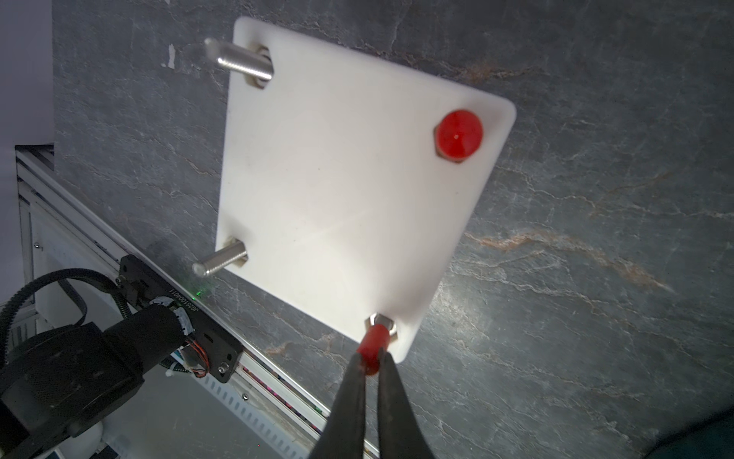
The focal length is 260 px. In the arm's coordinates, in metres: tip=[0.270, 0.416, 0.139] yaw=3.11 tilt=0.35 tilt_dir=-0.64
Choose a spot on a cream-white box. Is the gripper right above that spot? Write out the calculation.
Cream-white box: at (338, 179)
Where the gripper would land: (371, 366)
Offset right in the picture ≈ -0.019 m
Offset up in the picture ≈ 0.062 m
Picture right, in the arm's axes = (cos(yaw), sin(yaw)) = (cos(3.11), sin(3.11)) = (-1.000, 0.032)
Picture up, in the arm's axes = (-sin(yaw), cos(yaw)) = (-0.032, -1.000)
Move = offset right × picture right + offset up × picture up = -0.019 × (-1.000, 0.032) + 0.062 × (-0.032, -1.000) = (0.017, -0.063) m
Target = tip + move = (0.270, 0.416) + (0.017, -0.063) = (0.287, 0.353) m
Length of the move = √(0.017² + (-0.063)²) = 0.065 m
Lined up (within 0.02 m)? 0.065 ≥ 0.02, so no
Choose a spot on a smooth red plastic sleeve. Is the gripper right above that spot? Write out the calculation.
Smooth red plastic sleeve: at (375, 338)
Where the gripper would land: (371, 366)
Offset right in the picture ≈ -0.001 m
Offset up in the picture ≈ 0.005 m
Picture right, in the arm's axes = (cos(yaw), sin(yaw)) = (cos(3.11), sin(3.11)) = (-1.000, 0.032)
Picture up, in the arm's axes = (-sin(yaw), cos(yaw)) = (-0.032, -1.000)
Move = offset right × picture right + offset up × picture up = -0.001 × (-1.000, 0.032) + 0.005 × (-0.032, -1.000) = (0.001, -0.005) m
Target = tip + move = (0.270, 0.416) + (0.001, -0.005) = (0.271, 0.411) m
Length of the move = √(0.001² + (-0.005)²) = 0.005 m
Lined up (within 0.02 m)? 0.005 < 0.02, so yes
